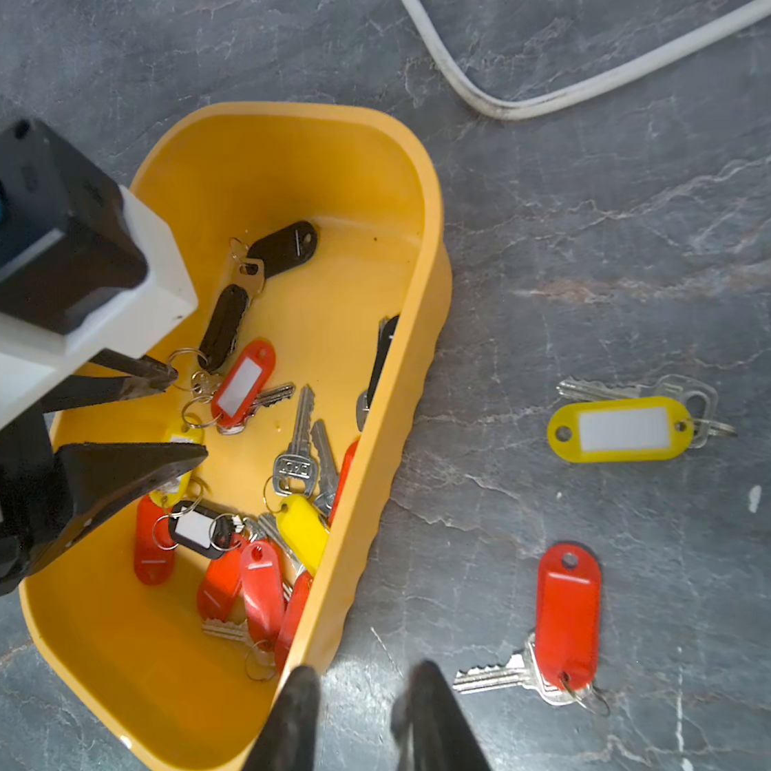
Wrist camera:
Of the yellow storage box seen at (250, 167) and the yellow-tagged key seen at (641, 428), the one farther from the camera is the yellow storage box.
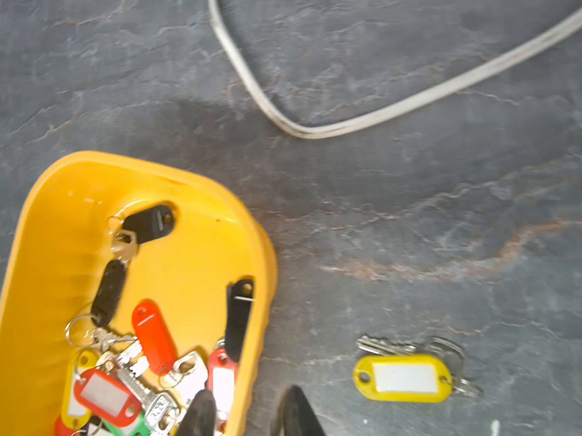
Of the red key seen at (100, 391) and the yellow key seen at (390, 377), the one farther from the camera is the red key.
